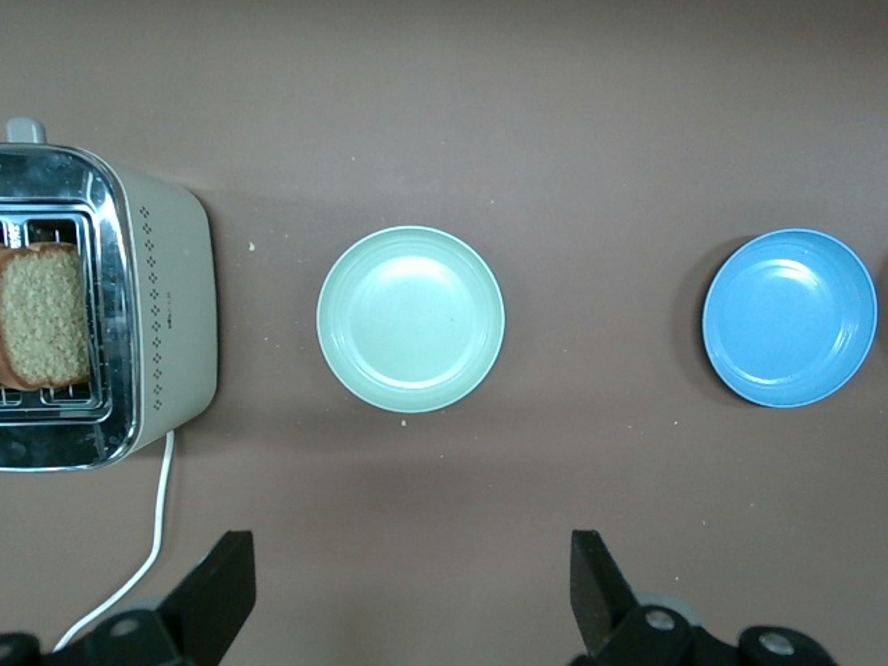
If a grasp were aimed at the exact centre of this view, on which side of the gripper would the blue plate at pixel (790,317) be, right or left?

Right.

Rotate the picture 90 degrees anticlockwise: which edge, top or bottom, is the toaster now closer to?

Bottom.

Starting from the middle of the photo, should the arm slide left or right to avoid the blue plate at pixel (790,317)?

Left.

